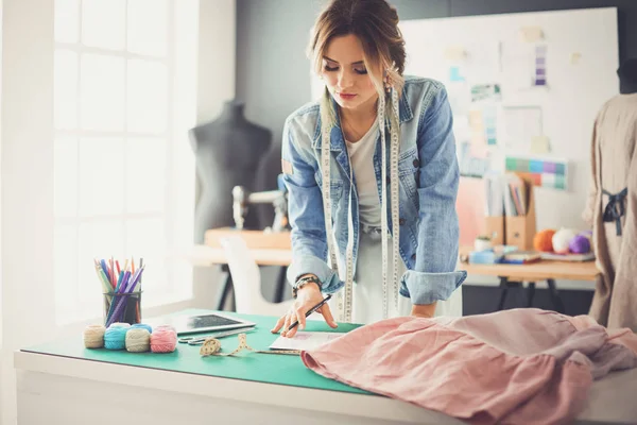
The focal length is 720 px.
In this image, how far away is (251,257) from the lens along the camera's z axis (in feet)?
12.1

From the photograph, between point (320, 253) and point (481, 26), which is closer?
point (320, 253)

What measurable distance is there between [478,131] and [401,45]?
2.58 m

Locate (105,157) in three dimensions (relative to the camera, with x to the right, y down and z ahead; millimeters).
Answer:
(-1238, -318, 4168)

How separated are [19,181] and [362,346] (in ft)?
7.50

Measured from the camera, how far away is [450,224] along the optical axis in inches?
82.3

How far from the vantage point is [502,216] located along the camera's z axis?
4176 millimetres

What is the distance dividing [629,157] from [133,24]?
2939mm

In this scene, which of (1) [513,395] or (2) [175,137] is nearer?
(1) [513,395]

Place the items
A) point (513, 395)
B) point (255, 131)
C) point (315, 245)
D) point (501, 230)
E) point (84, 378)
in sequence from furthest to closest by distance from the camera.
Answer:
point (255, 131) → point (501, 230) → point (315, 245) → point (84, 378) → point (513, 395)

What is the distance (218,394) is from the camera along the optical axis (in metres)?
1.51

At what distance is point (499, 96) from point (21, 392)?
3.47m

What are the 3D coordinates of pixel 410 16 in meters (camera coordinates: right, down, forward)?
(0.59, -1.27, 4.64)

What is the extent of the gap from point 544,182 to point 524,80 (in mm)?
637

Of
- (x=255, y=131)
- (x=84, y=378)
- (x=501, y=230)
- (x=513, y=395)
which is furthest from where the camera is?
(x=255, y=131)

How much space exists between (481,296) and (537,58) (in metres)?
1.51

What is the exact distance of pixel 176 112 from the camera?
4793 millimetres

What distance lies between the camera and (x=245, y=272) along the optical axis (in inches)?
142

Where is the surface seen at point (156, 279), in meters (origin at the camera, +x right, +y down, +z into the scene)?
(-1.06, 0.44, 4.69)

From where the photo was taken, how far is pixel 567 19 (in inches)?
169

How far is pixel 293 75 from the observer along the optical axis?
5.02m

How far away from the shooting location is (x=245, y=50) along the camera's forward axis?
5.17 meters

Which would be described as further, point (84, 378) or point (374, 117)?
point (374, 117)
